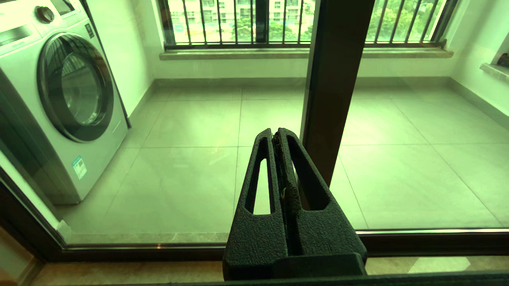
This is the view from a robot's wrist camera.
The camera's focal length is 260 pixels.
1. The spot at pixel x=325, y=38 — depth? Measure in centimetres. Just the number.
45.9
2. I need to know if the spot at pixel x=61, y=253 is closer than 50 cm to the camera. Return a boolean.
false
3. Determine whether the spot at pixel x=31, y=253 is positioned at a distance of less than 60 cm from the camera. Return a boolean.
false
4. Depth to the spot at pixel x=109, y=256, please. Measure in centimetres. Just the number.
101.2
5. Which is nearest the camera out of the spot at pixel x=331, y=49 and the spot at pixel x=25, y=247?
spot at pixel x=331, y=49
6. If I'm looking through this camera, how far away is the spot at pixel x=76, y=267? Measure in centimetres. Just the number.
98.1
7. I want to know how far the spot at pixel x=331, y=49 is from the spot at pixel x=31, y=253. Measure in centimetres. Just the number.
123.1
